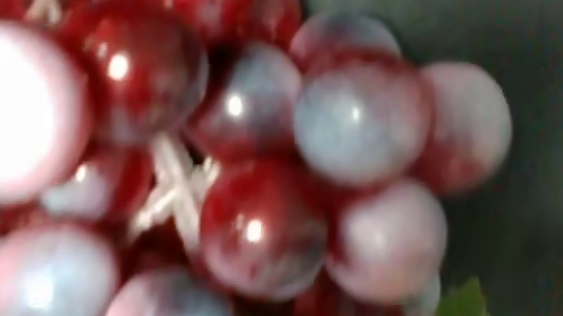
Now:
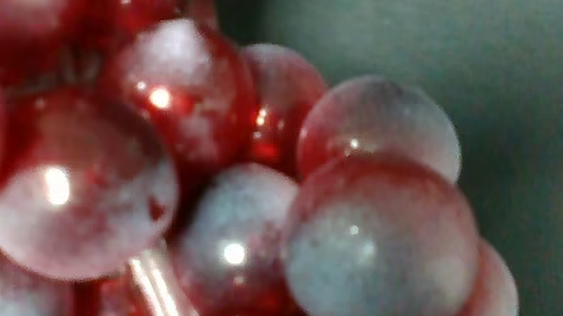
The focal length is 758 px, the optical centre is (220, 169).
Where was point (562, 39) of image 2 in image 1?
out of view
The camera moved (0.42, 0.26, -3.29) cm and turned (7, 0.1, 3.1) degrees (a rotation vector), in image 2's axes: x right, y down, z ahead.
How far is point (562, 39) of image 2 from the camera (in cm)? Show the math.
Same point in image 1: out of view, so can't triangulate
Estimated depth ≈ 17.5 cm
